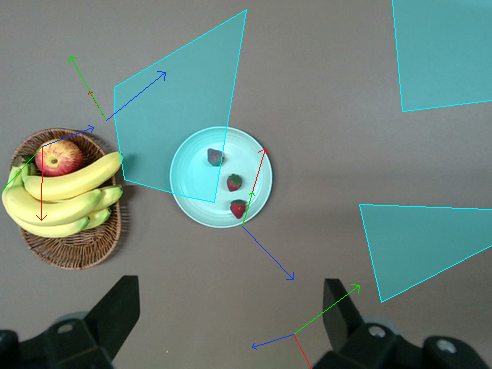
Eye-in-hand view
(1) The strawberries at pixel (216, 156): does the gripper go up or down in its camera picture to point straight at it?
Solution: Up
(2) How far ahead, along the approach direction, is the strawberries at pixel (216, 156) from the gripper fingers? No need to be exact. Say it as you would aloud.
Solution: Four hundred forty-one millimetres
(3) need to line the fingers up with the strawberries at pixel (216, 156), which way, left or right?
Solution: Left
